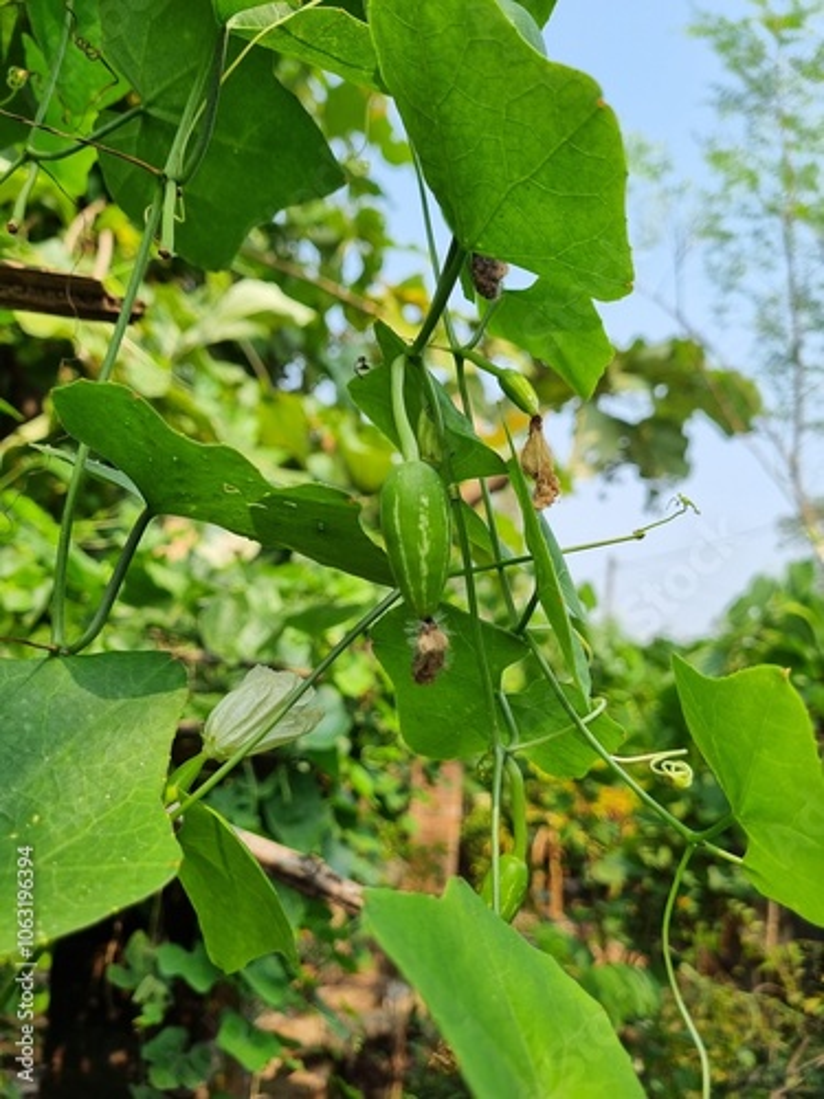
> The small unripe gourd seen at (x=416, y=535) vs the thin green stem seen at (x=82, y=451): is the first one nearer the camera? True or false?
true
> The surface at (x=240, y=119) vs the surface at (x=557, y=168): is the first one nearer the camera? True or false?
false
> Distance from the small unripe gourd seen at (x=416, y=535) to the thin green stem seen at (x=82, y=451), in centimeters?
10.6
> How far does the large green leaf seen at (x=216, y=482) lie from the point of view of this shot, in centimeters?
44.5
> What's the distance to the surface at (x=504, y=229) from the camera position, in centimeters?
41.7
> How far from the camera would you say the surface at (x=748, y=746) is, in centimeters?
44.0
